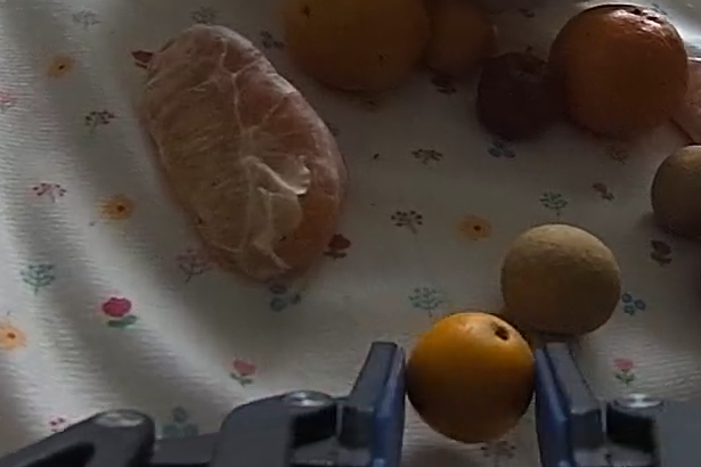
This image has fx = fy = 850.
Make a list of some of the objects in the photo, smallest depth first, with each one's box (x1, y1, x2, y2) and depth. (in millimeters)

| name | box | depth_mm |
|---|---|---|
| orange | [406, 312, 535, 444] | 138 |
| peeled pomelo segment | [138, 25, 347, 282] | 183 |
| round tan fruit | [500, 224, 622, 336] | 187 |
| dark red round fruit | [476, 51, 561, 141] | 235 |
| orange | [549, 5, 688, 139] | 239 |

